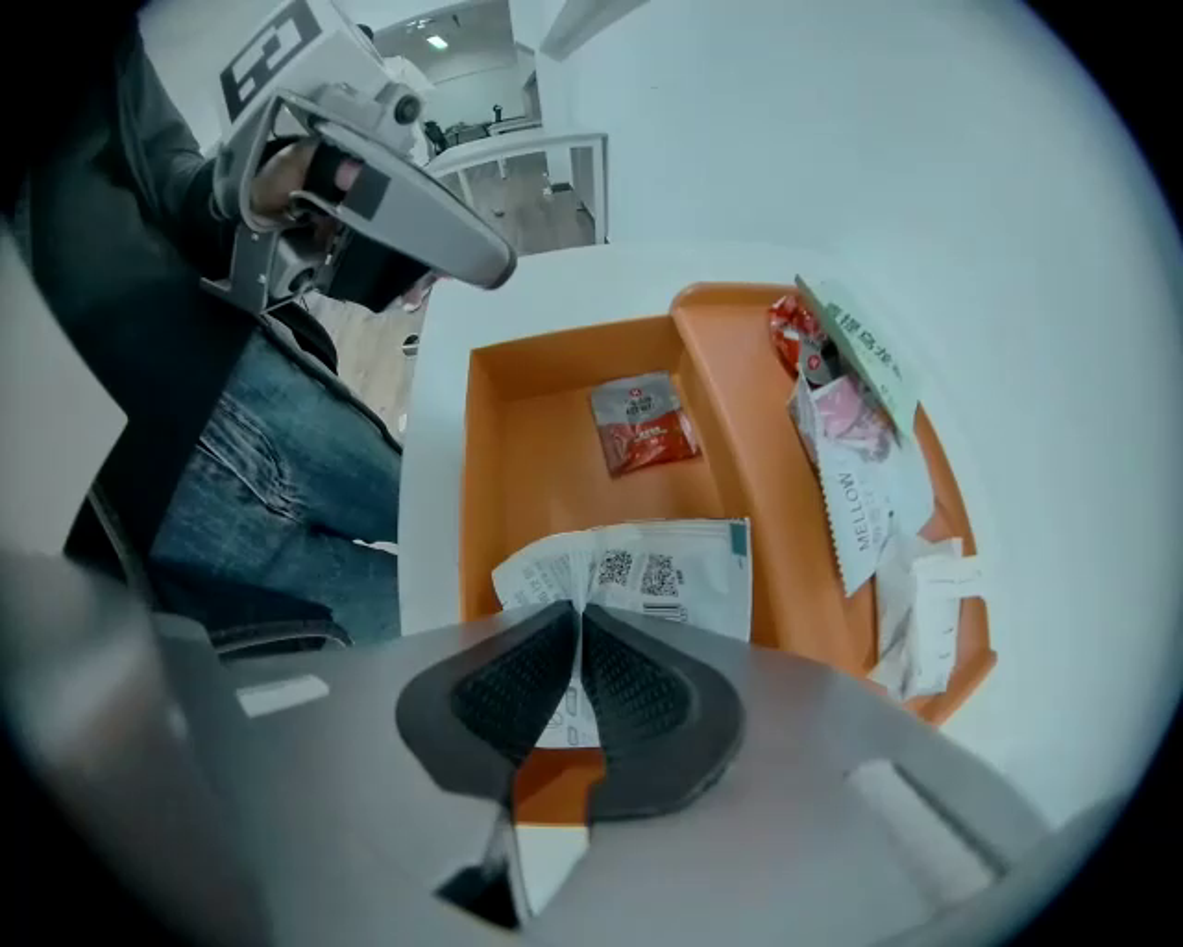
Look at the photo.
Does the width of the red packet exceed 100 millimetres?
No
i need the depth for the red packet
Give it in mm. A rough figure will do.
~182 millimetres
